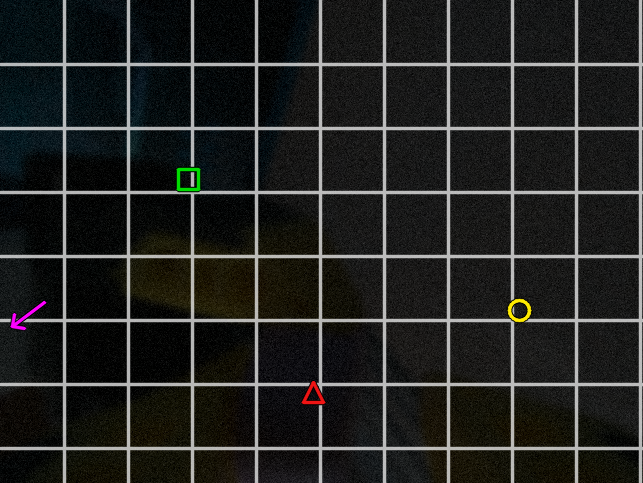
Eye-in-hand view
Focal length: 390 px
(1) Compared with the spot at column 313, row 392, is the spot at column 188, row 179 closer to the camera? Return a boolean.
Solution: False
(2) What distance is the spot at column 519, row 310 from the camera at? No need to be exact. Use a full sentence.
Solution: From the viewpoint of this photo, the spot at column 519, row 310 is 31 cm away.
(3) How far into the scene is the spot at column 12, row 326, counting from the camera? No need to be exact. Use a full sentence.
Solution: The scene depth at the spot at column 12, row 326 is 12 cm.
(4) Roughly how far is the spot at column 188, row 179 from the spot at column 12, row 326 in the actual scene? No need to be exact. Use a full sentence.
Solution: The estimated distance from the spot at column 12, row 326 to the spot at column 188, row 179 is 7 cm.
